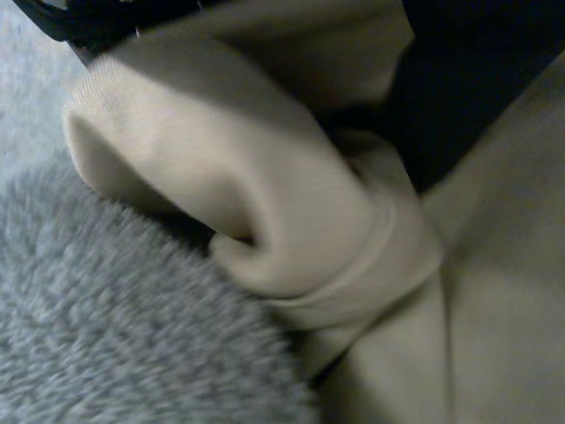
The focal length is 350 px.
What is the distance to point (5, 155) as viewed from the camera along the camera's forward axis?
1.279 ft

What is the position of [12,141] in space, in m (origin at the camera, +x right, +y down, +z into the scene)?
(-0.307, -0.083, 0.390)

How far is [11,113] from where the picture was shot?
15.07 inches

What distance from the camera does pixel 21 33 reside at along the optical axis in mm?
369

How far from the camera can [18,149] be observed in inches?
15.49

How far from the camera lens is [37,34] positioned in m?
0.375

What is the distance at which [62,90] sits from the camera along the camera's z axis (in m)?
0.398

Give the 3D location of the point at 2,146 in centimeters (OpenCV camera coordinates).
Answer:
(-31.6, -7.7, 38.6)

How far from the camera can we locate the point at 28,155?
0.399 meters

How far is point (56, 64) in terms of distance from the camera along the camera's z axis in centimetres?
38.9

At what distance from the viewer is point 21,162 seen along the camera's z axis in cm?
39.8
